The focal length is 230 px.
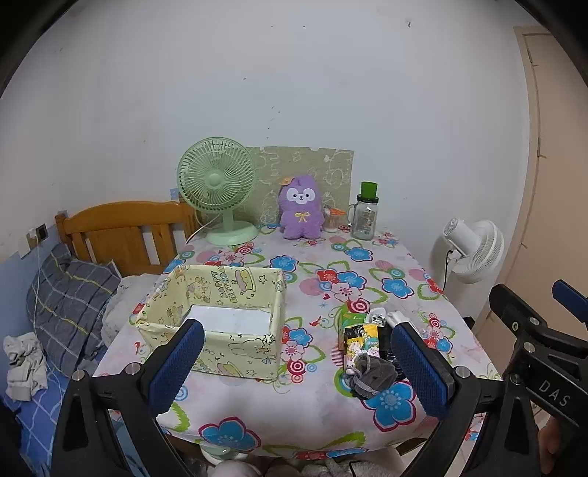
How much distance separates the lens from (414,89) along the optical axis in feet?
1.93

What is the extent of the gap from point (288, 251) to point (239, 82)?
0.61 metres

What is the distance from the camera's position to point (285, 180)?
733 millimetres

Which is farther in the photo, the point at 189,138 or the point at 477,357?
the point at 189,138

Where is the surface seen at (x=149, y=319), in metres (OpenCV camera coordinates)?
(-0.209, 0.089, 0.265)

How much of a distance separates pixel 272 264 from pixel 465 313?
4.486ft

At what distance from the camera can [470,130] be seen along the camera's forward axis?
0.64 m

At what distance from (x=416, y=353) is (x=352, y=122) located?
2.595 ft

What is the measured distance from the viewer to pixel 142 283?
0.61m

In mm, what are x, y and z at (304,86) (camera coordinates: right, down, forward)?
(28, -571, 604)

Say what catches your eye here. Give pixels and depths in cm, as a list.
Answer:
- yellow bow [302, 214]: 68.9 cm
- green lid [369, 190]: 65.3 cm
- mint-green desk fan [220, 191]: 55.1 cm

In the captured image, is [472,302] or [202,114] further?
[472,302]

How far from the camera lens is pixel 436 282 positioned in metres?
1.00

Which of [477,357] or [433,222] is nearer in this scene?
[477,357]

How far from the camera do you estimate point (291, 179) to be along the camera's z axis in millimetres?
736

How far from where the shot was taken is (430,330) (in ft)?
1.19

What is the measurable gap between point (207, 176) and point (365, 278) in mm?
469

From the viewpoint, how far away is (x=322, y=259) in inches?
23.77
